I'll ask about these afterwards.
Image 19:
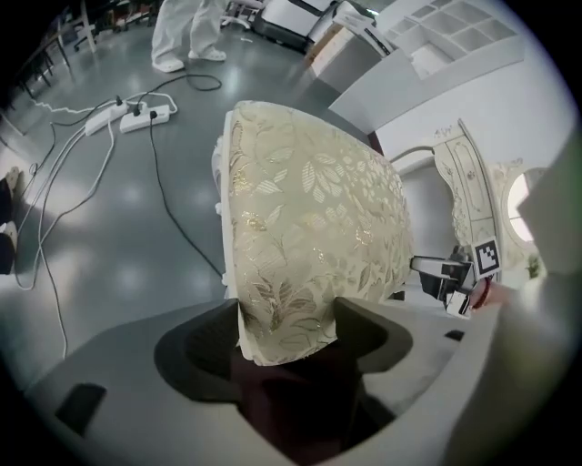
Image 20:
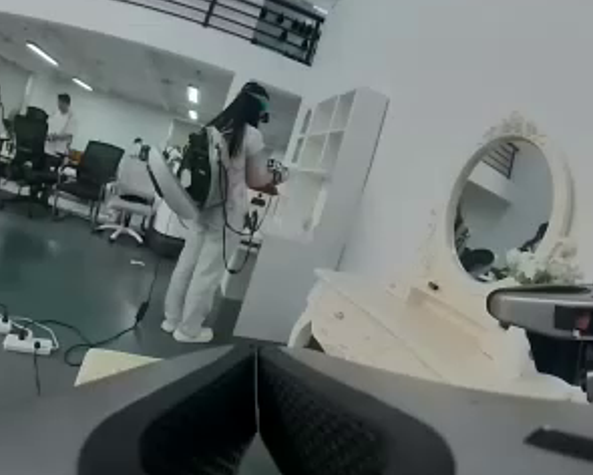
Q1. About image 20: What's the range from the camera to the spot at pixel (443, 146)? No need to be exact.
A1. approximately 1.49 m

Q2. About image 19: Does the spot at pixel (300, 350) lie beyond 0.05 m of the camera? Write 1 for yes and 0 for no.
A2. 1

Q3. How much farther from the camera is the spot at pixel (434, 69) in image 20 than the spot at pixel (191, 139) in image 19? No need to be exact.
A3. 1.23 m

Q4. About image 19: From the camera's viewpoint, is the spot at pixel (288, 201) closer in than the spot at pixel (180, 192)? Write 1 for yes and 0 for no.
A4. 1

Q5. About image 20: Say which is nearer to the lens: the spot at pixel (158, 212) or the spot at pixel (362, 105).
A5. the spot at pixel (362, 105)

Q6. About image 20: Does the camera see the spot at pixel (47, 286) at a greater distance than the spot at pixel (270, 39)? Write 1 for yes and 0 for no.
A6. 0

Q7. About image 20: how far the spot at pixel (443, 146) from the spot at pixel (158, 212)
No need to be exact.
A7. approximately 2.73 m

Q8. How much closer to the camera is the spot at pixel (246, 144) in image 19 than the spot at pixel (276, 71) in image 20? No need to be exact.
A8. 3.58 m

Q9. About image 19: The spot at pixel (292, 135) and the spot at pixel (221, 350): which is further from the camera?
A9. the spot at pixel (292, 135)

